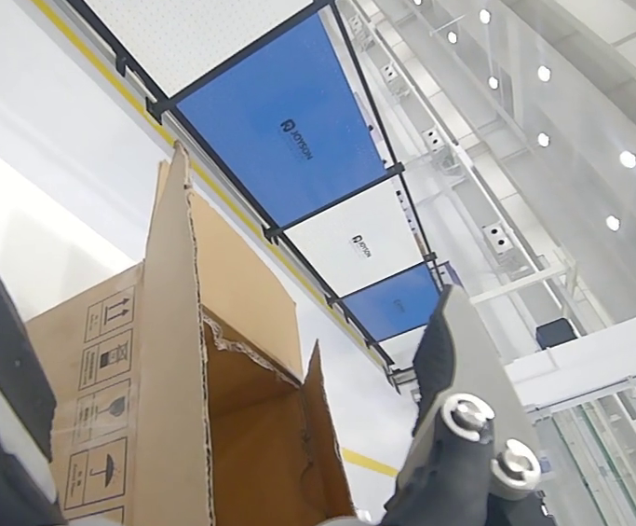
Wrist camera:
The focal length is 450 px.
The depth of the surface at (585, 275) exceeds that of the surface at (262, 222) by 4.14 metres.
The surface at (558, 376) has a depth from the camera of 6.49 metres.
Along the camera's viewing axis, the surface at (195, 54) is 2.28 metres out.
